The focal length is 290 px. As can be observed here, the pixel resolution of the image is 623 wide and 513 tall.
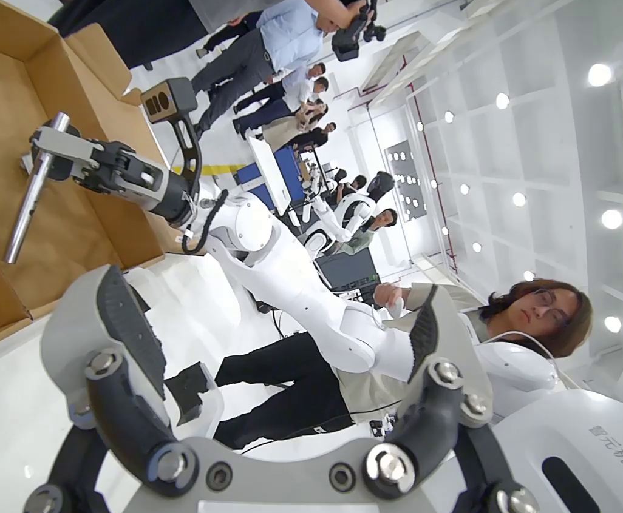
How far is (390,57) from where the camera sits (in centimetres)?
596.1

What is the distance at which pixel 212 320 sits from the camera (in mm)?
593

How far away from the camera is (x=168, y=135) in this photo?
212.9 cm

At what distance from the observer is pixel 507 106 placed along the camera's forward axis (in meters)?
4.053

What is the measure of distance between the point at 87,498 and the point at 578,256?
511.6 cm

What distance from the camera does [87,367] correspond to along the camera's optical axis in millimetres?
65

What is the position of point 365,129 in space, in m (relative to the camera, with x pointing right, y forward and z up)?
(1.118, 6.351, 2.662)

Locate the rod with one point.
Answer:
(28, 204)

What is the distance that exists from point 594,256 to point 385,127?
4.244 meters

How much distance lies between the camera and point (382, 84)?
6290 mm

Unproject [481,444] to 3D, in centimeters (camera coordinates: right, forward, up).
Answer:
(4.4, 7.4, -4.9)

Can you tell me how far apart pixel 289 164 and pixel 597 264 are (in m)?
3.853

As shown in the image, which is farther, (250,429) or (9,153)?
(250,429)

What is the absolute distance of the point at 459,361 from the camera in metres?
0.091

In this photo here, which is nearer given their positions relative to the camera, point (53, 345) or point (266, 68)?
point (53, 345)

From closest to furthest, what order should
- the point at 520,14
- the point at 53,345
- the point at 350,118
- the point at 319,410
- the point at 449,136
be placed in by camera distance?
the point at 53,345
the point at 319,410
the point at 520,14
the point at 449,136
the point at 350,118

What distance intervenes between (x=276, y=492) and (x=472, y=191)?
20.169 feet

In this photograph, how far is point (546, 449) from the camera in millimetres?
306
